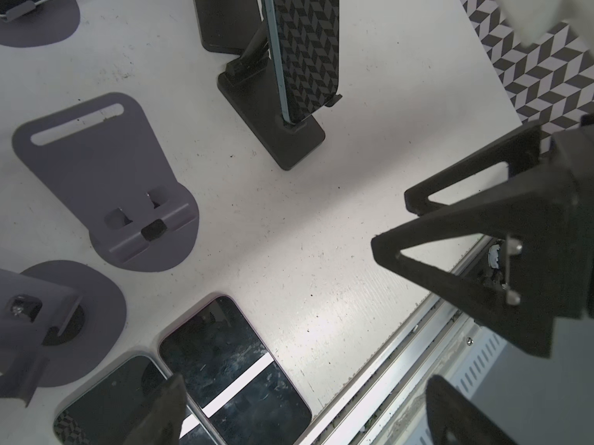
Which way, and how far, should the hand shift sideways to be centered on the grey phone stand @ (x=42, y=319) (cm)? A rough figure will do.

left by 14

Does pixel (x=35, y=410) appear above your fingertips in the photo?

no

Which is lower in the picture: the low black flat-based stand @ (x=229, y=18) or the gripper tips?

the gripper tips

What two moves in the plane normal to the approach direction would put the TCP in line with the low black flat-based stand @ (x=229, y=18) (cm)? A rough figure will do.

left by 7, up by 16

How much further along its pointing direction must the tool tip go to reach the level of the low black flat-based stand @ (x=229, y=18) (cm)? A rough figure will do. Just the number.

30

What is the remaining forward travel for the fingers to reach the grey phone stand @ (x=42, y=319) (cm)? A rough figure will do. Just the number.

5

